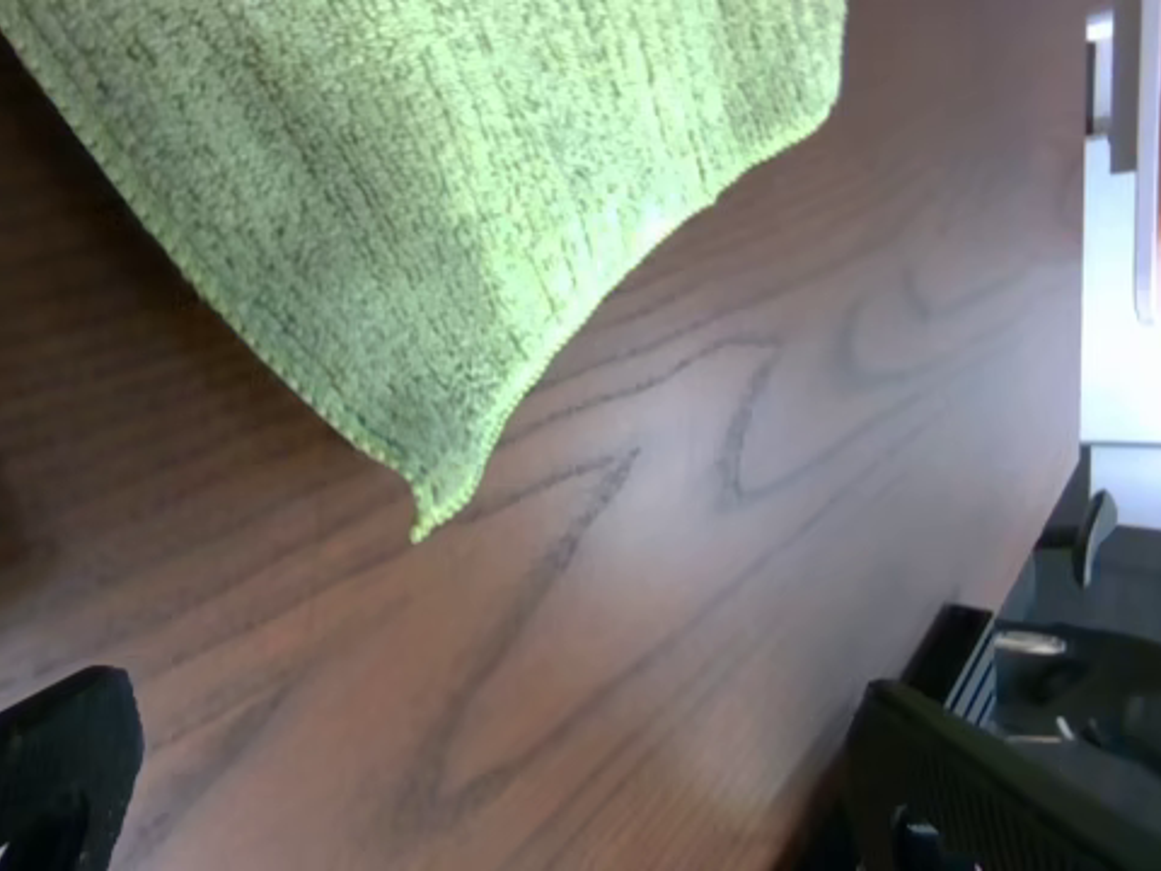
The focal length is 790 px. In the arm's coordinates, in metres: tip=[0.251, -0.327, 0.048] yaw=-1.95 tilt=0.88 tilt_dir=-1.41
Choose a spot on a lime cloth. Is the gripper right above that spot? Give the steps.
Lime cloth: at (402, 168)
Spot straight below the gripper: (240, 618)
Gap right in the picture ≈ 0.031 m
Gap up in the picture ≈ 0.081 m
Picture right, in the arm's axes = (cos(yaw), sin(yaw)) = (cos(-1.95), sin(-1.95)) = (-0.370, -0.929)
Picture up, in the arm's axes = (-sin(yaw), cos(yaw)) = (0.929, -0.370)
Move = gap right × picture right + gap up × picture up = 0.031 × (-0.370, -0.929) + 0.081 × (0.929, -0.370) = (0.064, -0.059) m
Goal = tip + move = (0.251, -0.327) + (0.064, -0.059) = (0.315, -0.386) m
Length of the move = √(0.064² + (-0.059)²) = 0.087 m
Lined up (within 0.02 m)? 0.087 ≥ 0.02, so no
